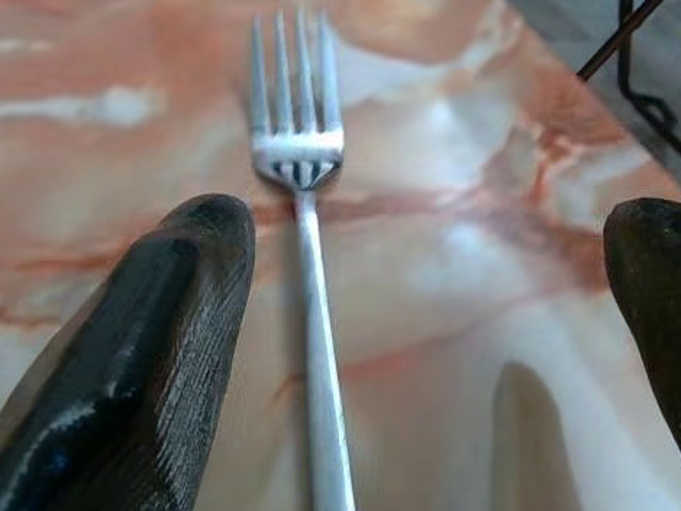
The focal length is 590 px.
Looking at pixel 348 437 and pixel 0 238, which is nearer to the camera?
pixel 348 437

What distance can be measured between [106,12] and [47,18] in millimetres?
18

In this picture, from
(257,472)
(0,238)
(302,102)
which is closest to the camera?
(257,472)

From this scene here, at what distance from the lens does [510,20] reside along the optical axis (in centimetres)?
19.3

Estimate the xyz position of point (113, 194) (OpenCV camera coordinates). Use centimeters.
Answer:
(-5.5, -1.5, 14.1)

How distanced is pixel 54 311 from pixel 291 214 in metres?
0.055

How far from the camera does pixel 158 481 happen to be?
0.209 feet

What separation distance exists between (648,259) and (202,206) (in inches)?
2.81

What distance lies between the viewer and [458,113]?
16.4 centimetres

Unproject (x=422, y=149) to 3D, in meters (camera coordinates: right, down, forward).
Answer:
(0.022, -0.028, 0.154)

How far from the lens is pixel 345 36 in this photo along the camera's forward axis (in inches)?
7.19

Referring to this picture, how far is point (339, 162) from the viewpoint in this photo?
0.490 feet

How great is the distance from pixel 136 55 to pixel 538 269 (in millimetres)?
130

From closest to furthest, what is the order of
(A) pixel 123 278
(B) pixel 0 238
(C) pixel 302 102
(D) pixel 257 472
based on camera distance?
1. (A) pixel 123 278
2. (D) pixel 257 472
3. (B) pixel 0 238
4. (C) pixel 302 102

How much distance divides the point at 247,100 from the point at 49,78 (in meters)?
0.058

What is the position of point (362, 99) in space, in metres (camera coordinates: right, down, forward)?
(0.006, -0.045, 0.165)

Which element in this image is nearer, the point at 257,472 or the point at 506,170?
the point at 257,472

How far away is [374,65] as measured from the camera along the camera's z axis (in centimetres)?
17.4

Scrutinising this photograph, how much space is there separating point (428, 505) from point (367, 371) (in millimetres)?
26

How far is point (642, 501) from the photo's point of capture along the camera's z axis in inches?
4.10

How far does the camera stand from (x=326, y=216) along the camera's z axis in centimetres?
13.9

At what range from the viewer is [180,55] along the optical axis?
0.570 feet

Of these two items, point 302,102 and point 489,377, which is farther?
point 302,102
